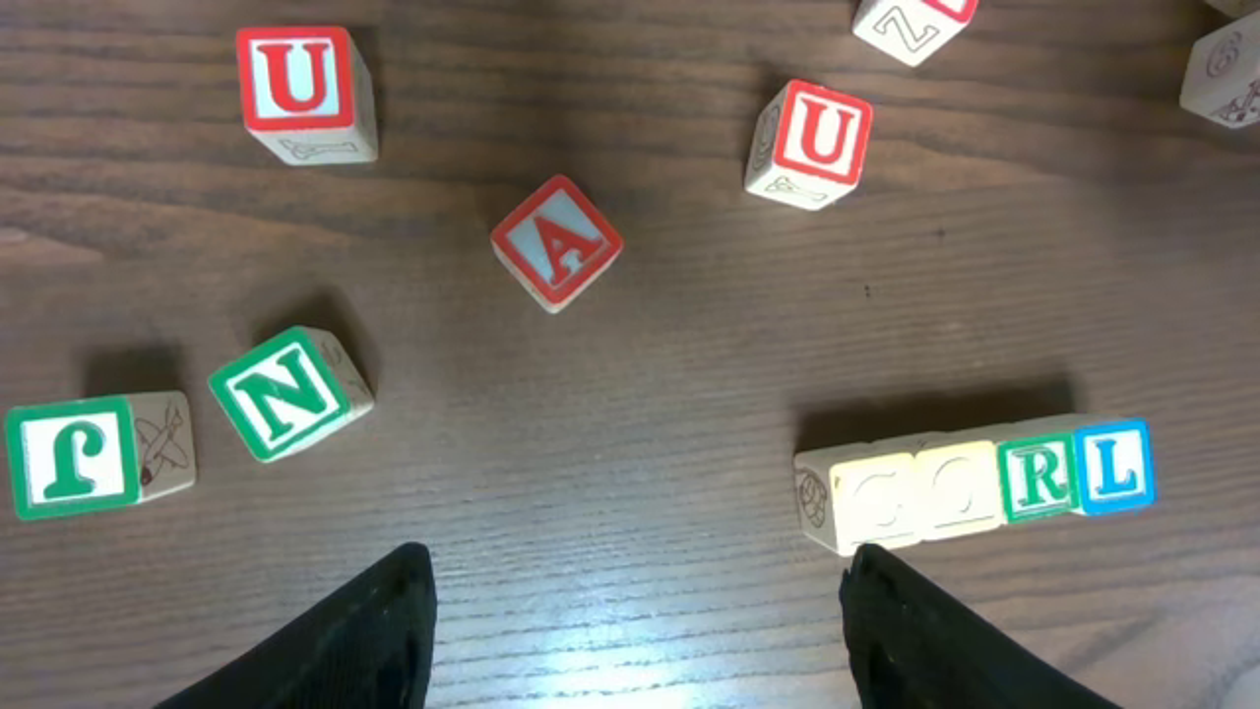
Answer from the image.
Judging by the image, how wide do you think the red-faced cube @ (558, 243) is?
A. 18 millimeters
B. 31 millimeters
B
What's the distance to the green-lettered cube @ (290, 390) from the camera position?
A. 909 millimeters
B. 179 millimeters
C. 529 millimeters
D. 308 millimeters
B
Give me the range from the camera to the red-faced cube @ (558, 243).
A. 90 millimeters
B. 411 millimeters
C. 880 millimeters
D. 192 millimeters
D
